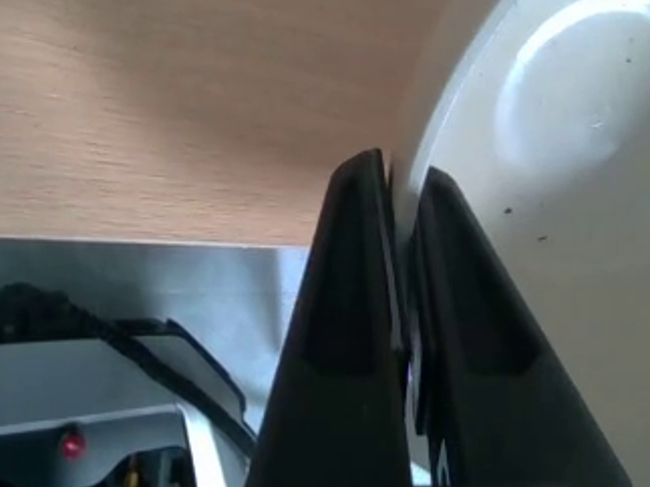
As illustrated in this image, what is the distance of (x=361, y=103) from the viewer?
0.18m

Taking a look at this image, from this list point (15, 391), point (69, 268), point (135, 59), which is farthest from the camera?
point (69, 268)

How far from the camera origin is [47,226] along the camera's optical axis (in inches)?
5.47

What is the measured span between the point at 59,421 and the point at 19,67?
65.5cm

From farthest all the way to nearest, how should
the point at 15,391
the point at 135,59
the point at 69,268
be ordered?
1. the point at 69,268
2. the point at 15,391
3. the point at 135,59

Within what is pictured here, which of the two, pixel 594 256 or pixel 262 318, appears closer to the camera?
pixel 594 256

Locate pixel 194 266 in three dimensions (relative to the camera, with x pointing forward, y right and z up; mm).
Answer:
(1013, -199, -34)

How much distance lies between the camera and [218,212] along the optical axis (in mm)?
159

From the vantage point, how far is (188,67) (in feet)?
0.48

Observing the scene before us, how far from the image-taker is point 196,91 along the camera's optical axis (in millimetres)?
149

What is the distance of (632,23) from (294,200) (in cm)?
9.1

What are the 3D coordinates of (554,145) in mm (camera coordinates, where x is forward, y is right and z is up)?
(154, 55, 23)

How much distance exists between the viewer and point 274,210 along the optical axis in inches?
6.63

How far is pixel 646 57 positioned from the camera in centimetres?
14.8

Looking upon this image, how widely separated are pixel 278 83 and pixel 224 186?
1.14 inches

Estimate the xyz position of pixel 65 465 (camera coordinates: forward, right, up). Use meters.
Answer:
(0.722, -0.278, -0.238)

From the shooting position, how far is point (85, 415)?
2.355 ft

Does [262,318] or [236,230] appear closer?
[236,230]

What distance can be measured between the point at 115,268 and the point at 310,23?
0.85m

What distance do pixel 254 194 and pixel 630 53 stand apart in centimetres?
9.5

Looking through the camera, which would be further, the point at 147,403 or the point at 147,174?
the point at 147,403

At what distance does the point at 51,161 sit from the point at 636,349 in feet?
0.47

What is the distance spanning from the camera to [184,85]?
148mm
